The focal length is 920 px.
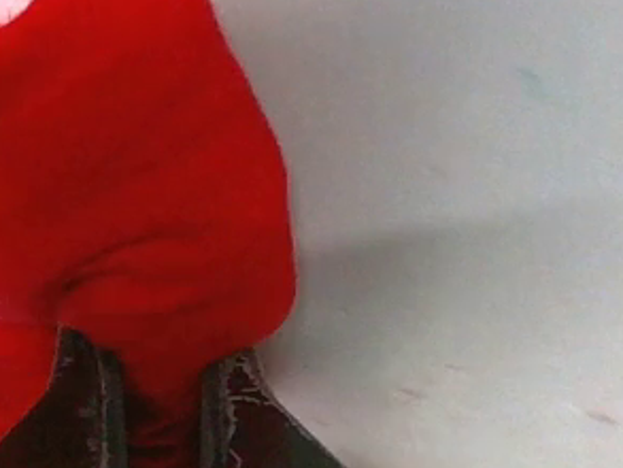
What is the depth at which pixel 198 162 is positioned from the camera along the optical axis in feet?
0.387

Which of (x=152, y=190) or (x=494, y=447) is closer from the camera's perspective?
(x=152, y=190)

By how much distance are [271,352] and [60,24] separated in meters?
0.070

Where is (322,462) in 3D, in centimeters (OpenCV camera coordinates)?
(0.1, 2.2, 8.8)

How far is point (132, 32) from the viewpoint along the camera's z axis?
0.110 metres

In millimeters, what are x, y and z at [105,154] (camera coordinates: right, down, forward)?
(-26, -10, 112)

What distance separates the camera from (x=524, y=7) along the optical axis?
0.325ft

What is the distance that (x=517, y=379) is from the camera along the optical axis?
5.11 inches

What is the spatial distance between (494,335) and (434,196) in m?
0.022

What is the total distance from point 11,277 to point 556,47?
71mm

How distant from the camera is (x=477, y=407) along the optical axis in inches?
5.41

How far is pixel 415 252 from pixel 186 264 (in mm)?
31

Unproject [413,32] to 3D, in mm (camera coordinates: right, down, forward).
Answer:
(11, -23, 107)

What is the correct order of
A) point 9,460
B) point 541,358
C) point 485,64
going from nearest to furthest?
point 9,460
point 485,64
point 541,358

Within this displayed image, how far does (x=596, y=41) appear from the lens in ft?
0.321

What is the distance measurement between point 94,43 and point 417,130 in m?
0.041

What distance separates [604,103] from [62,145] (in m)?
0.062

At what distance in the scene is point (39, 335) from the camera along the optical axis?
12.4 cm

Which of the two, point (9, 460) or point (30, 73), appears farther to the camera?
point (30, 73)

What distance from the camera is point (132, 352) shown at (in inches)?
4.63

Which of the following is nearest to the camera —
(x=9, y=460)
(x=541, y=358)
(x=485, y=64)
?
(x=9, y=460)

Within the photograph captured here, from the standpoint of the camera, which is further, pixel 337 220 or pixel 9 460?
pixel 337 220

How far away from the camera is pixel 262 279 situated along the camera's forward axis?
126mm
